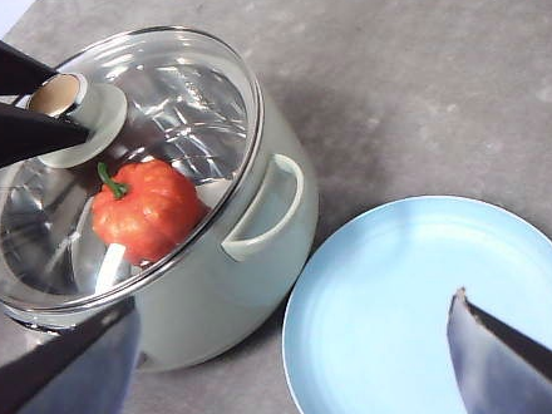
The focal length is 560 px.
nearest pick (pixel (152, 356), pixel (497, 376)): pixel (497, 376)
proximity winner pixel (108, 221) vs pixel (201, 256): pixel (201, 256)
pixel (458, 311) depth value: 12.4 centimeters
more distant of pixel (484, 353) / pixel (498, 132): pixel (498, 132)
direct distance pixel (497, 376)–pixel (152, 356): 31.6 centimeters
